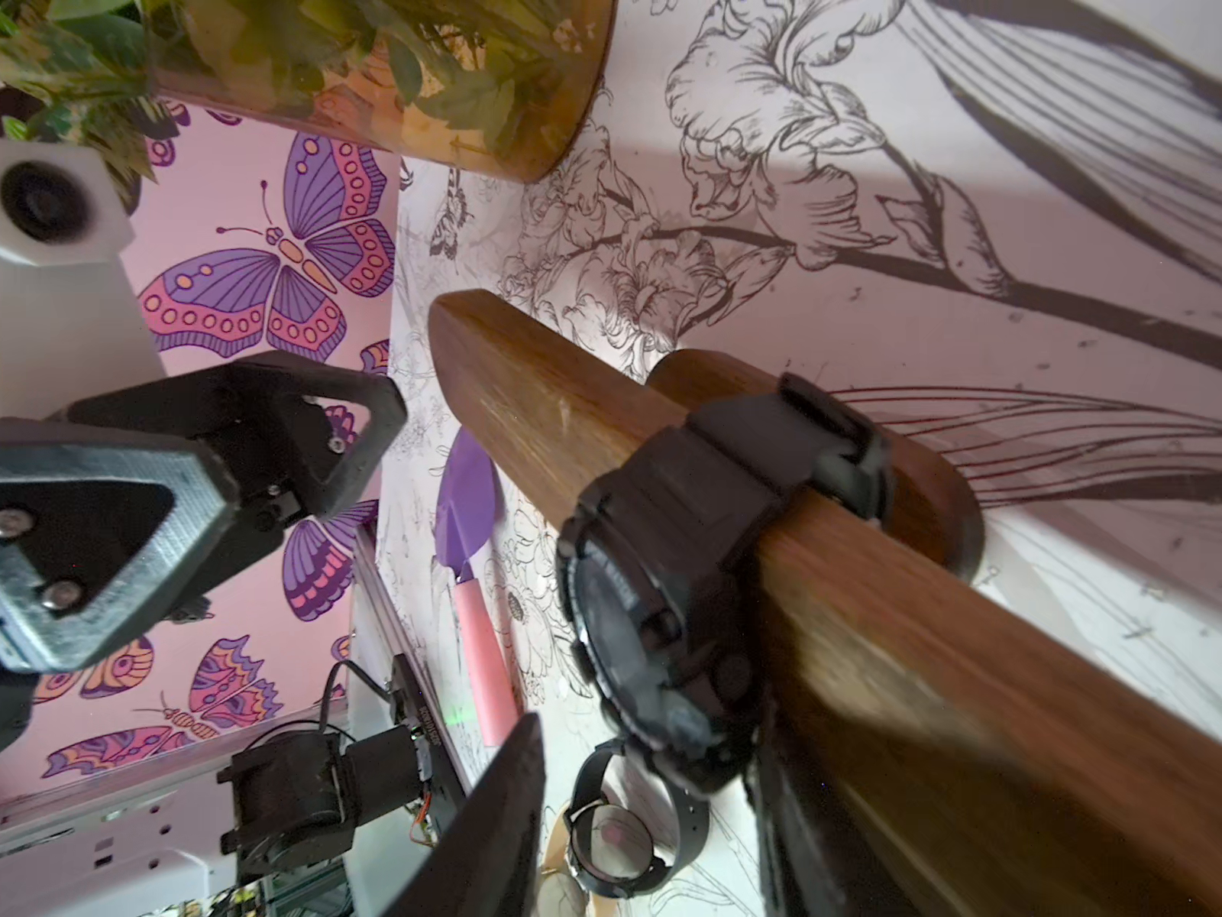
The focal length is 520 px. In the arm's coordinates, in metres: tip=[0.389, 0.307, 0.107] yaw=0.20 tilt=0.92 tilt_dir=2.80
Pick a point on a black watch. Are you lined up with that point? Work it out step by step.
Black watch: at (669, 520)
Spot straight below the gripper: (651, 743)
Offset right in the image ≈ 0.006 m
Offset up in the image ≈ 0.040 m
Image right, in the arm's axes = (cos(yaw), sin(yaw)) = (cos(0.20), sin(0.20)) = (0.980, 0.199)
Image up, in the arm's axes = (-sin(yaw), cos(yaw)) = (-0.199, 0.980)
Move = offset right × image right + offset up × image up = 0.006 × (0.980, 0.199) + 0.040 × (-0.199, 0.980) = (-0.002, 0.040) m
New position = tip + move = (0.389, 0.307) + (-0.002, 0.040) = (0.387, 0.347) m
Distance to move = √((-0.002)² + 0.040²) = 0.040 m
Lined up (within 0.02 m)? 0.040 ≥ 0.02, so no
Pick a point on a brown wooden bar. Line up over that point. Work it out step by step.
Brown wooden bar: at (1030, 791)
Spot straight below the gripper: (651, 743)
Offset right in the image ≈ 0.055 m
Offset up in the image ≈ 0.015 m, ignoring height (the point only appears below the landing spot because of the viewpoint)
Image right, in the arm's axes = (cos(yaw), sin(yaw)) = (cos(0.20), sin(0.20)) = (0.980, 0.199)
Image up, in the arm's axes = (-sin(yaw), cos(yaw)) = (-0.199, 0.980)
Move = offset right × image right + offset up × image up = 0.055 × (0.980, 0.199) + 0.015 × (-0.199, 0.980) = (0.051, 0.026) m
New position = tip + move = (0.389, 0.307) + (0.051, 0.026) = (0.440, 0.333) m
Distance to move = √(0.051² + 0.026²) = 0.057 m
Already lined up (within 0.02 m)? 0.057 ≥ 0.02, so no
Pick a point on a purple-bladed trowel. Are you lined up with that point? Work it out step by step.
Purple-bladed trowel: at (470, 488)
Spot straight below the gripper: (651, 743)
Offset right in the image ≈ -0.284 m
Offset up in the image ≈ 0.014 m
Image right, in the arm's axes = (cos(yaw), sin(yaw)) = (cos(0.20), sin(0.20)) = (0.980, 0.199)
Image up, in the arm's axes = (-sin(yaw), cos(yaw)) = (-0.199, 0.980)
Move = offset right × image right + offset up × image up = -0.284 × (0.980, 0.199) + 0.014 × (-0.199, 0.980) = (-0.281, -0.043) m
New position = tip + move = (0.389, 0.307) + (-0.281, -0.043) = (0.108, 0.264) m
Distance to move = √((-0.281)² + (-0.043)²) = 0.284 m
Lined up (within 0.02 m)? 0.284 ≥ 0.02, so no
